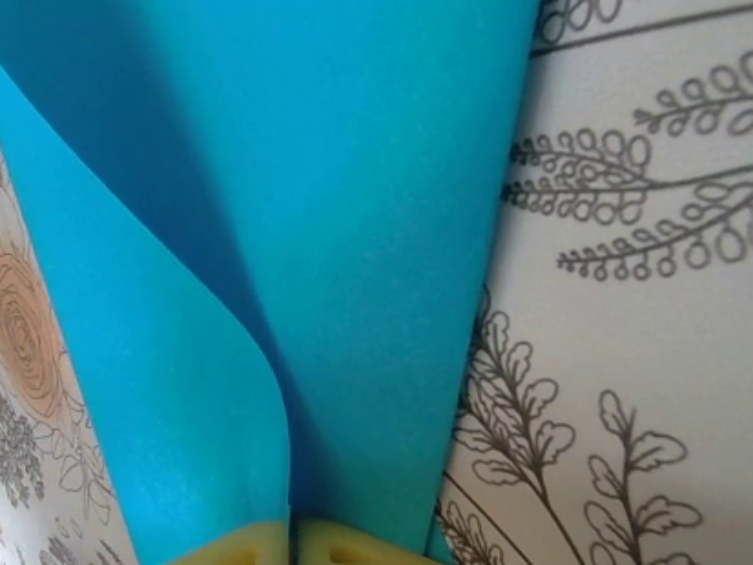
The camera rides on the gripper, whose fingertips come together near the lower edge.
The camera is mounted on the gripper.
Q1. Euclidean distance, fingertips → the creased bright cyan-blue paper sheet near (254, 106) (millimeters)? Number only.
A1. 58

